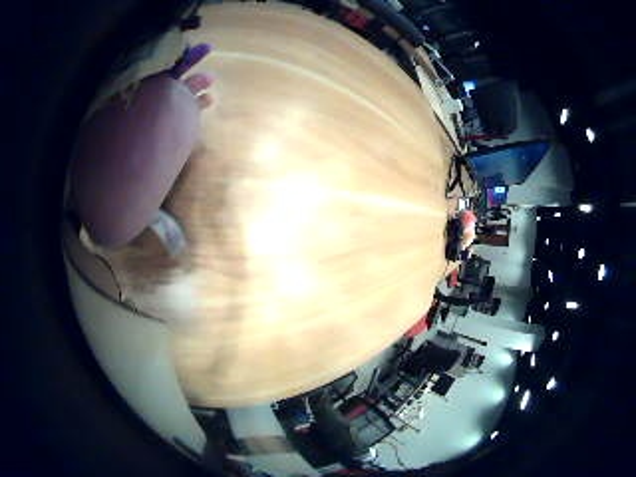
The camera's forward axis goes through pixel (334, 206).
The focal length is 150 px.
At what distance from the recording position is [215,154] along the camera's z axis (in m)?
0.10

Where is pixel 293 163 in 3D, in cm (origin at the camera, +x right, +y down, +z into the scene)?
(-3.9, -5.5, 14.1)

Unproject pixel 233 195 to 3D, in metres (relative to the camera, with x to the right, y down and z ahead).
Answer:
(-0.085, -0.020, 0.113)

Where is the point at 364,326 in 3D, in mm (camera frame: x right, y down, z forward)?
(54, 178, 210)

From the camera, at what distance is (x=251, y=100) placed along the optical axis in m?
0.11

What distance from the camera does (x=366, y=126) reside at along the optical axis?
0.20 m

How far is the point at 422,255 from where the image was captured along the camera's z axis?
0.31m

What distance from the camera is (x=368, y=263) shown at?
20.5 centimetres

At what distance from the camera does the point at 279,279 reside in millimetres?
137

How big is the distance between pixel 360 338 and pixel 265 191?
0.27 metres

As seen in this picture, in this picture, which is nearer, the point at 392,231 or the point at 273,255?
the point at 273,255

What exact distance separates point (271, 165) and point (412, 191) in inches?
10.11

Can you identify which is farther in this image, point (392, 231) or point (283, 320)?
point (392, 231)

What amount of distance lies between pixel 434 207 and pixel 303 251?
1.162 feet

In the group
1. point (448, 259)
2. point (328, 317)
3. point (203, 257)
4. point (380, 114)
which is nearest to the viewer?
point (203, 257)

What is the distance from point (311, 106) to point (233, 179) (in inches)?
4.75

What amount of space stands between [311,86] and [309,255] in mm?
204

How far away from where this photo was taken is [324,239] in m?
0.16

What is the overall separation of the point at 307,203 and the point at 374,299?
0.18m

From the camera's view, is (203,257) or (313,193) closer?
(203,257)

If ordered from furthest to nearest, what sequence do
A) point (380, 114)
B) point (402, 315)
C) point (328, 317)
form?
point (402, 315) > point (380, 114) > point (328, 317)

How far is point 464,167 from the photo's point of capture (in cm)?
76.3

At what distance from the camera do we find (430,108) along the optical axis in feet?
1.20
